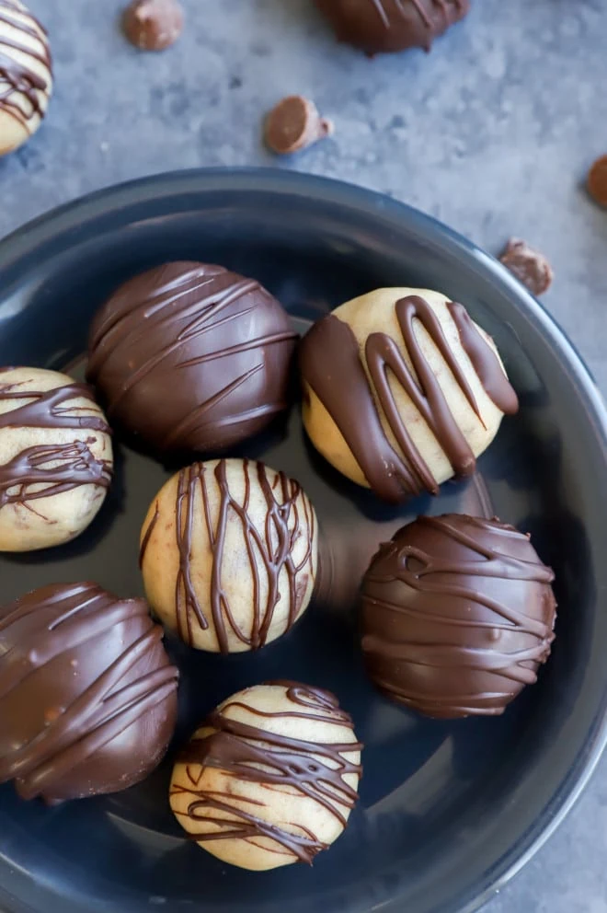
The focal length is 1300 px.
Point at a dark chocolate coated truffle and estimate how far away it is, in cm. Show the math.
Pixel: (190, 356)
Endpoints: (89, 352), (290, 362)
Size in the image = √((290 - 89)² + (362 - 352)²) = 201 px
Actual size ≈ 3.2 cm
Distance from the camera = focal length × actual size / size in the image = 1300 × 3.2 / 201 = 20.7 cm
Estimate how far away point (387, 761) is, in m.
0.229
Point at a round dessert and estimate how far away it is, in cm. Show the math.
Pixel: (403, 391)
Endpoints: (313, 327), (482, 450)
Size in the image = √((482 - 313)² + (450 - 327)²) = 209 px
Actual size ≈ 3.4 cm
Distance from the camera = focal length × actual size / size in the image = 1300 × 3.4 / 209 = 21.1 cm
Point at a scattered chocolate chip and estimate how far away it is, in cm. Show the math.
Pixel: (295, 125)
Endpoints: (265, 135), (330, 121)
Size in the image = √((330 - 265)² + (135 - 121)²) = 66 px
Actual size ≈ 1.3 cm
Distance from the camera = focal length × actual size / size in the image = 1300 × 1.3 / 66 = 25.6 cm
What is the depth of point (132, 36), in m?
0.252
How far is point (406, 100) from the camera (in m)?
0.256
